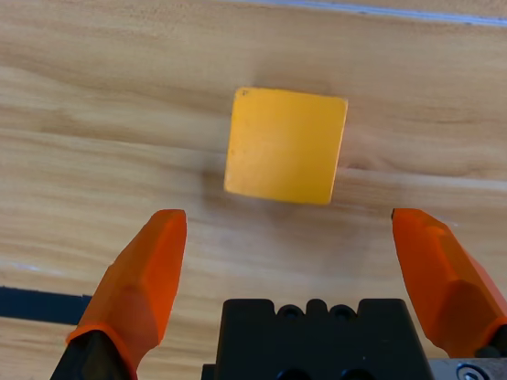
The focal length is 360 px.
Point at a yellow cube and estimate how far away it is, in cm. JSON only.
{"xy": [285, 145], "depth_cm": 12.5}
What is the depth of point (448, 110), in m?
0.156
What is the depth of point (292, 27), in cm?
15.1
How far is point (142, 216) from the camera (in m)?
0.180
